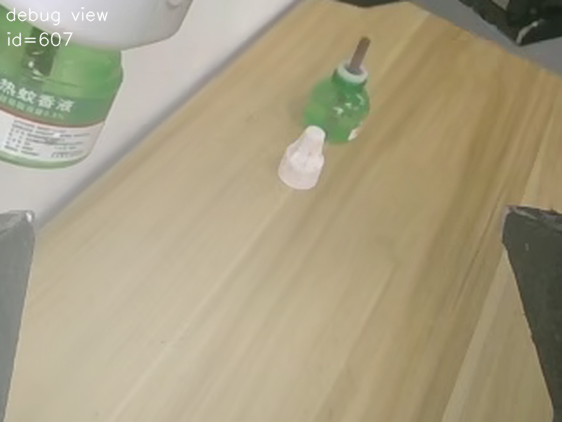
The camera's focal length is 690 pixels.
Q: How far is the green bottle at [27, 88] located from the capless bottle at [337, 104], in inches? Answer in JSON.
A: {"result_in": 13}
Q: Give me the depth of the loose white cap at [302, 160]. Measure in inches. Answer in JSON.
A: {"result_in": 18}
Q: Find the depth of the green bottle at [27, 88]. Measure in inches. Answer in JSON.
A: {"result_in": 6}
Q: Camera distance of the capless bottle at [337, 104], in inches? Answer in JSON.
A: {"result_in": 19}
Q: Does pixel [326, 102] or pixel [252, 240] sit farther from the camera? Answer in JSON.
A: {"result": "pixel [326, 102]"}
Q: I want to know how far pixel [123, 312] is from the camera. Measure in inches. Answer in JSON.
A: {"result_in": 14}
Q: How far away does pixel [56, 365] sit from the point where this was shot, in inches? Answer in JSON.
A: {"result_in": 13}
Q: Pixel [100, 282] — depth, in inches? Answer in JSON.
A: {"result_in": 14}
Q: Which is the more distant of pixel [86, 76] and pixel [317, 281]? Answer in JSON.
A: {"result": "pixel [317, 281]"}
